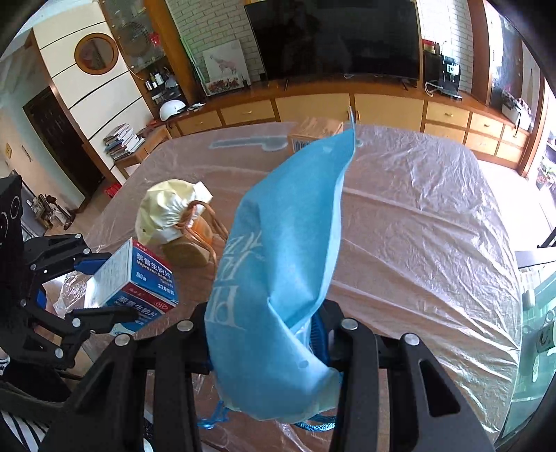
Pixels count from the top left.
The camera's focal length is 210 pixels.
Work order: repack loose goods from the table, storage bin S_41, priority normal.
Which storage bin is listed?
S_41

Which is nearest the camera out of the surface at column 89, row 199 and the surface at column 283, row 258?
The surface at column 283, row 258 is closer to the camera.

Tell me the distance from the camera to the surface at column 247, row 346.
I'd say 6.2cm.

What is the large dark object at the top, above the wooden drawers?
It is a flat-screen television.

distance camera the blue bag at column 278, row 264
Maybe 6.7cm.

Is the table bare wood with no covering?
No, it is covered with a wrinkled sheet.

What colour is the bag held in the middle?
Light blue

